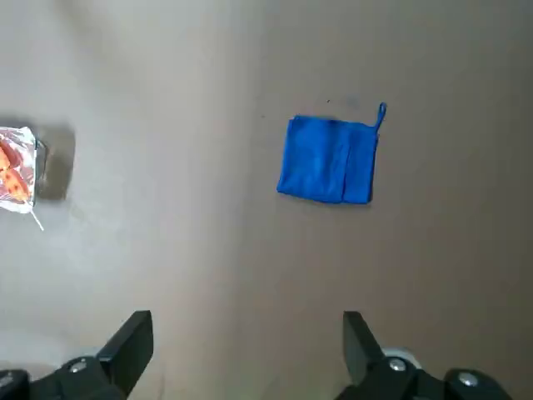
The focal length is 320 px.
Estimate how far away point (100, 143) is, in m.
0.612
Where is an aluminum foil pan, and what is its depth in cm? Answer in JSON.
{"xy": [19, 145], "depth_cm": 57.2}
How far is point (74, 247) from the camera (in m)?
0.635
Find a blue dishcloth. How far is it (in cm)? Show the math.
Position in the image: (330, 153)
Edges: (286, 141), (373, 155)
Span in pixels = √((373 − 286)² + (155 − 141)²) = 88 px
Physical span ≈ 16.6 cm
Depth = focal length × physical span / span in pixels = 320 × 16.6 / 88 = 60.4 cm
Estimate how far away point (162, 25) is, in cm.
58.5
